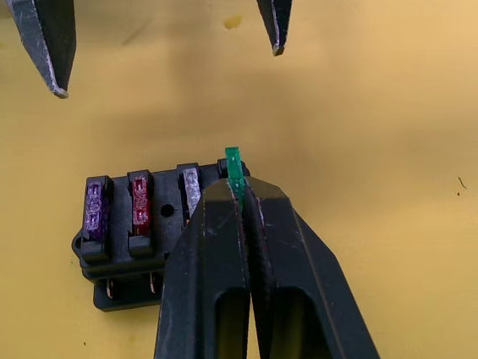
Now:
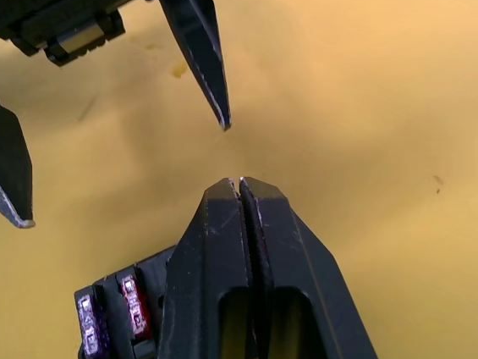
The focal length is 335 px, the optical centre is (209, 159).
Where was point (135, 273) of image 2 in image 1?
[148, 177]
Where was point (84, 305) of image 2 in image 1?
[93, 189]
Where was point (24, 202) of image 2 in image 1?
[63, 72]
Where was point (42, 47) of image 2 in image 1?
out of view
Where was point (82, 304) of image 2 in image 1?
[92, 188]
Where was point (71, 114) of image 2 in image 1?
[118, 35]
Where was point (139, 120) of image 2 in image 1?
[182, 56]
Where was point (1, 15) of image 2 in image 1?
out of view
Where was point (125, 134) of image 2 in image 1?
[166, 65]
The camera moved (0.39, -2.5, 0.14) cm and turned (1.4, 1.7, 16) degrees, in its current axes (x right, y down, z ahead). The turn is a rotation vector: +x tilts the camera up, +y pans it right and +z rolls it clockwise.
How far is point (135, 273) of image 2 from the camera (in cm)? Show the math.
Same point in image 1: (148, 177)
Lens distortion: small
Without the rotation = (148, 177) rotated by (-1.4, -1.7, -16) degrees = (146, 203)
Parallax in y = 203 − 273 = -70 px
Pixels from centre = 203 − 159 = 44 px
Depth = (focal length × move down − pixels from centre × move ahead) / parallax = (335 × (-2.5) − 44 × 0.14) / (-70) = (-837.5 − 6.16) / (-70) = -843.66 / (-70) = 12.1 cm
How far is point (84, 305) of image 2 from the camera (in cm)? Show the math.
Same point in image 1: (93, 189)
Lens distortion: small
Without the rotation = (93, 189) rotated by (-1.4, -1.7, -16) degrees = (96, 230)
Parallax in y = 230 − 305 = -75 px
Pixels from centre = 230 − 159 = 71 px
Depth = (focal length × move down − pixels from centre × move ahead) / parallax = (335 × (-2.5) − 71 × 0.14) / (-75) = (-837.5 − 9.94) / (-75) = -847.44 / (-75) = 11.3 cm
